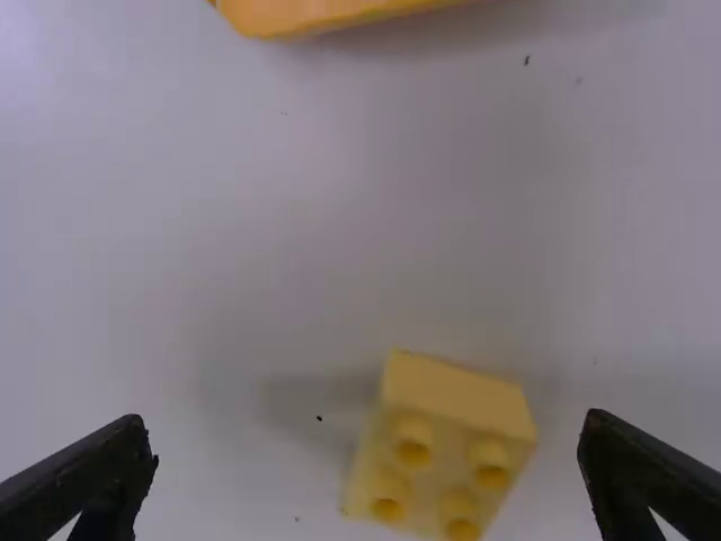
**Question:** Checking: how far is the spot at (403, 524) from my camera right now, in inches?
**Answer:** 3.8

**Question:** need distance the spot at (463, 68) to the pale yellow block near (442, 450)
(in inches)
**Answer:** 2.9

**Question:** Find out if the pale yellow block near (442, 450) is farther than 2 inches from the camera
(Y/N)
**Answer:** Y

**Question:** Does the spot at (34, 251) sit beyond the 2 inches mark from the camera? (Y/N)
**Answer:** Y

